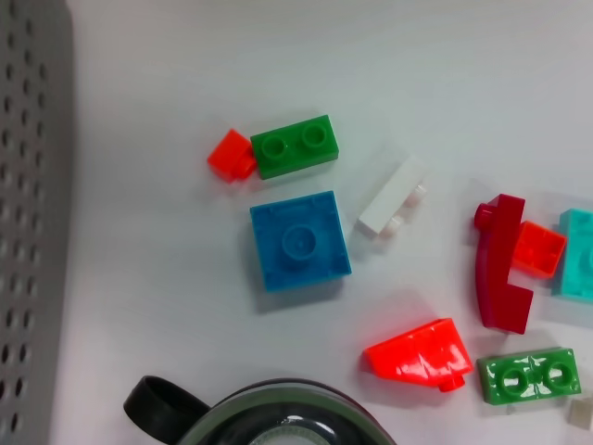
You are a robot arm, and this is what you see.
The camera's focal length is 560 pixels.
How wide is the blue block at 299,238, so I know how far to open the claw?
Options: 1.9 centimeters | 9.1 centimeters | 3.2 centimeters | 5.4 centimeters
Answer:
3.2 centimeters
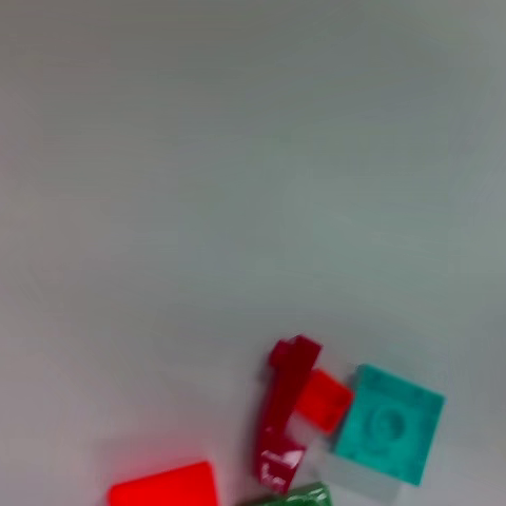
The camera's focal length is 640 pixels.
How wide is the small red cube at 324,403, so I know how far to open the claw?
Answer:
1.6 centimeters
